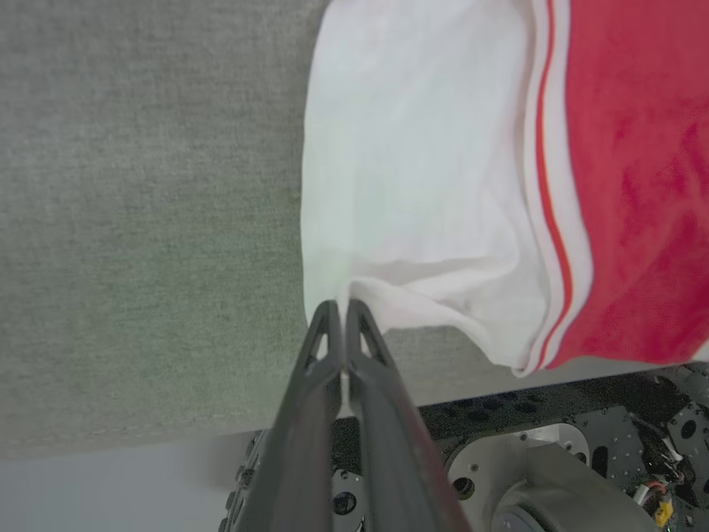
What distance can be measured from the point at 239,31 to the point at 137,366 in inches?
4.56

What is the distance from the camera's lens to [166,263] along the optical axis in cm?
11.5

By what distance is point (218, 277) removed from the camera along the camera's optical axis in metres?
0.121

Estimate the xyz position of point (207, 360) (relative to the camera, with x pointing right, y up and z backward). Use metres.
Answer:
(-0.054, -0.035, -0.129)

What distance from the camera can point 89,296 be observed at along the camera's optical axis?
113 millimetres

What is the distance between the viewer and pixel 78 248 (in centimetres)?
10.7

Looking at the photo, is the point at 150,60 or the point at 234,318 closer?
the point at 150,60

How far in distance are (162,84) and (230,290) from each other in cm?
6.7

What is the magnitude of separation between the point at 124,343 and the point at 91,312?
0.015m

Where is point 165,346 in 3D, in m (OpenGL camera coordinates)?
(-0.067, -0.028, -0.124)

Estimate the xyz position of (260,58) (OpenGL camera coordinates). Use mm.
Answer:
(-28, 62, -103)

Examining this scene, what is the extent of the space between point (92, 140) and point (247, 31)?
0.182 feet

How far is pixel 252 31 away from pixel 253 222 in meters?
0.057

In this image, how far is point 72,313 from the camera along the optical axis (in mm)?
114

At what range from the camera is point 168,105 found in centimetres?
10.1

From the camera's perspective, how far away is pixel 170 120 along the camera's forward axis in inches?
4.03

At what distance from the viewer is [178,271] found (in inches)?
4.60

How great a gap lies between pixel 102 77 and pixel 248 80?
0.041 m

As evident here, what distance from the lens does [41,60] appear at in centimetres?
9.2
